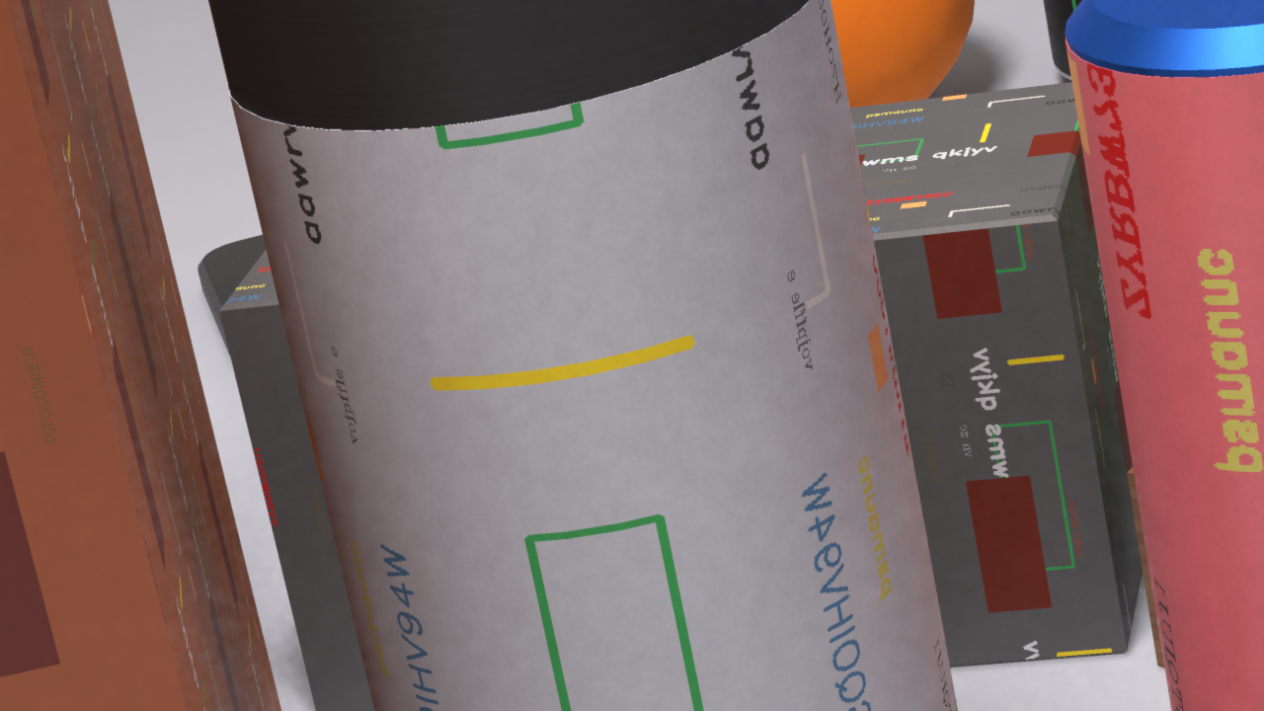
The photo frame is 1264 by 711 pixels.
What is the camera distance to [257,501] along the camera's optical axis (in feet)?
2.595

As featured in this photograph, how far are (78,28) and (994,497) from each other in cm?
18.4

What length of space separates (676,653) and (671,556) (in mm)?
13

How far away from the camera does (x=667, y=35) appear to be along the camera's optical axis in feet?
1.584

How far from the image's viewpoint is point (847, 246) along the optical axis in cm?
51.1

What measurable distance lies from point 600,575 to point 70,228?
0.087 m

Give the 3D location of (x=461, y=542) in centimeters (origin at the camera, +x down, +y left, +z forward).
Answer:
(2.3, 2.1, 50.5)

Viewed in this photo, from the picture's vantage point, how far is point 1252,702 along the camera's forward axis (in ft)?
1.796

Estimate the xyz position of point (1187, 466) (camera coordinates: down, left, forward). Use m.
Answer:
(0.015, -0.073, 0.539)

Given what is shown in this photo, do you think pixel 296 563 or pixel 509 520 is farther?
pixel 296 563

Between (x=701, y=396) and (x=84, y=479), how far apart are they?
0.082 m

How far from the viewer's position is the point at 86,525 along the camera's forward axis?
17.86 inches

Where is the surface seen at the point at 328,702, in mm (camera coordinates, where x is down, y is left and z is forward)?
(58, 51, 692)

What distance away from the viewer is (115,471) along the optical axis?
0.452 meters

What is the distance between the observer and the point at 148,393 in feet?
1.698

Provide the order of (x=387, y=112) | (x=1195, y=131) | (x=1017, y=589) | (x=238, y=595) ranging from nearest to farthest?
(x=387, y=112) < (x=1195, y=131) < (x=238, y=595) < (x=1017, y=589)

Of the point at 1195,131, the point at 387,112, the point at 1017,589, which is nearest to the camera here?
the point at 387,112

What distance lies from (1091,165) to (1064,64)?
1.278ft

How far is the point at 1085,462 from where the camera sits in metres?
0.648

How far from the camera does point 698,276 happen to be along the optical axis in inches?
19.39

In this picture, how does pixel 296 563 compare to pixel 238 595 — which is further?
pixel 296 563

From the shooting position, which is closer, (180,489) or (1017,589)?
(180,489)

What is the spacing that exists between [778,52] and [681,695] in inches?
3.16
